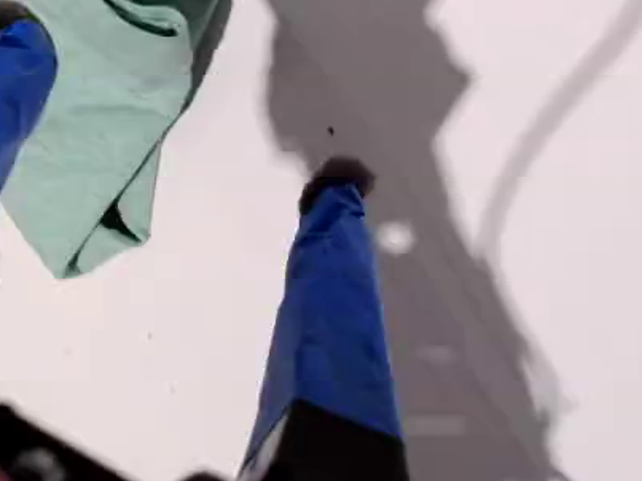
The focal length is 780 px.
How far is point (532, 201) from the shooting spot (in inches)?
11.07

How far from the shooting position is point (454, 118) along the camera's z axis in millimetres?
283

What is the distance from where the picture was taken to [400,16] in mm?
278

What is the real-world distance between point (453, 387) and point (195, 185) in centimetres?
13.6

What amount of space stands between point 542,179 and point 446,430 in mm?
110

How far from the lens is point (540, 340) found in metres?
0.29

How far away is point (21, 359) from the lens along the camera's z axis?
39.5cm

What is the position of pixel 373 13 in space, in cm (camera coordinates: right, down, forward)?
(1.9, -8.2, 28.1)

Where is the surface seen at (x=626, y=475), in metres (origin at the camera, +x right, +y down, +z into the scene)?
(0.113, 0.087, 0.297)

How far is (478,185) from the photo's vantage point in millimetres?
286

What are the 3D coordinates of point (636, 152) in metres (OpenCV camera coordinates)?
(0.106, -0.030, 0.266)

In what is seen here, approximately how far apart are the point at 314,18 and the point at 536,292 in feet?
0.43

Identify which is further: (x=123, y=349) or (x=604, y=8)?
(x=123, y=349)

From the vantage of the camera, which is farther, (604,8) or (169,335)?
(169,335)

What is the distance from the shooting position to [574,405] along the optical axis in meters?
0.30

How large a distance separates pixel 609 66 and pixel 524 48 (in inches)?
1.09

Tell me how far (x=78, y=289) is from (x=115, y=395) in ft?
0.18

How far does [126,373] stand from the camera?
1.224 ft

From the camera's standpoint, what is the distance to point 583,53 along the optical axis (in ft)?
0.86

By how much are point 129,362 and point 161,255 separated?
6.0 cm
